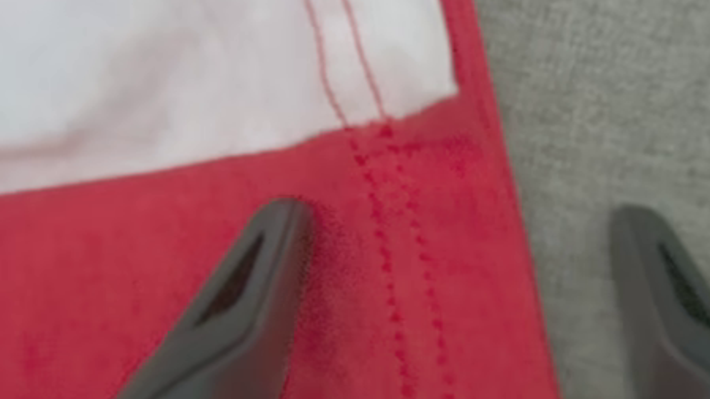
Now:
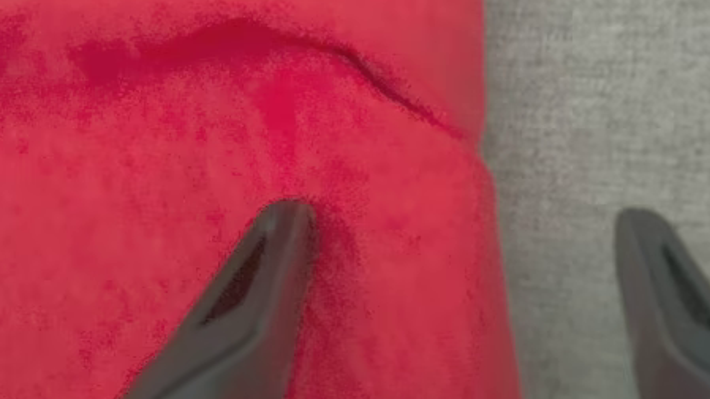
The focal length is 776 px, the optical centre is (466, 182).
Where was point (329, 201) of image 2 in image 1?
moved
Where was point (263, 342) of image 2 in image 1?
on the gripper
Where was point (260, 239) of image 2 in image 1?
on the gripper
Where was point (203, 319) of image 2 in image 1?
on the gripper
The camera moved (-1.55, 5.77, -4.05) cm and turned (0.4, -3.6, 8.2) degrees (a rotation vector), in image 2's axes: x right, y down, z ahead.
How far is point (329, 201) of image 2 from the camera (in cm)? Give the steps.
Match in image 1: it moved, so can't triangulate
Depth ≈ 10.7 cm
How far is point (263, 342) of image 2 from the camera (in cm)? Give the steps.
Match in image 1: it moves with the camera, so can't triangulate
Depth ≈ 8.3 cm
